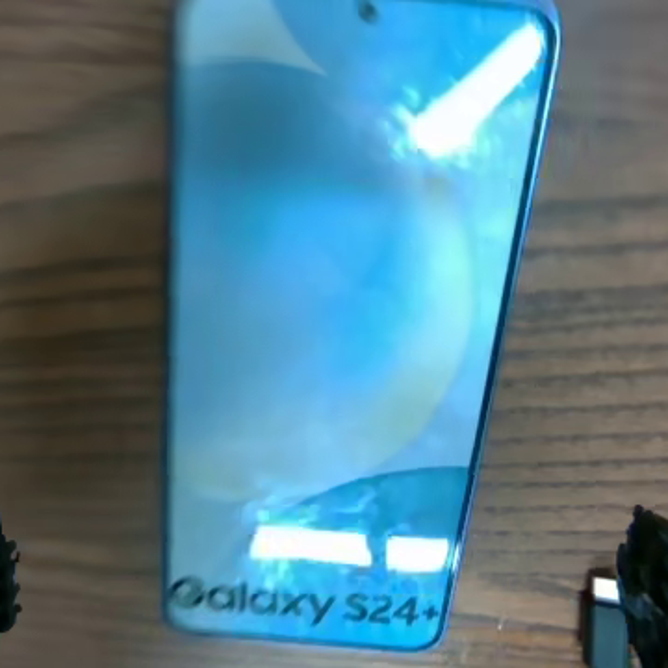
### how much to nudge the hand left or right for the phone at (359, 108)
Report lengths in centimeters.
1.2 cm right

### What's the remaining forward stroke to the phone at (359, 108) in centimeters?
Approximately 5.2 cm

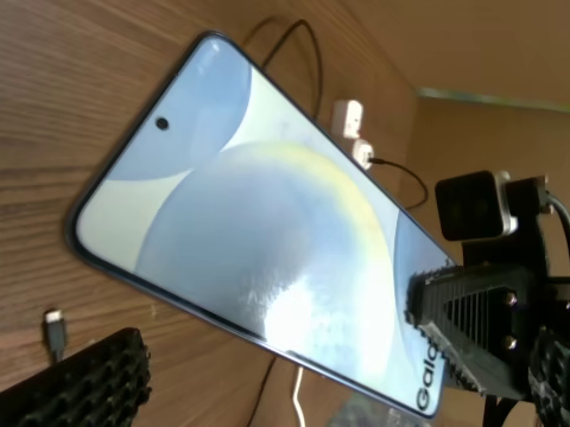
### how much to nudge the hand left or right for the phone at (230, 215)
Report lengths in centimeters.
2.8 cm left

### What's the remaining forward stroke to the phone at (230, 215) in centimeters?
Approximately 2.8 cm

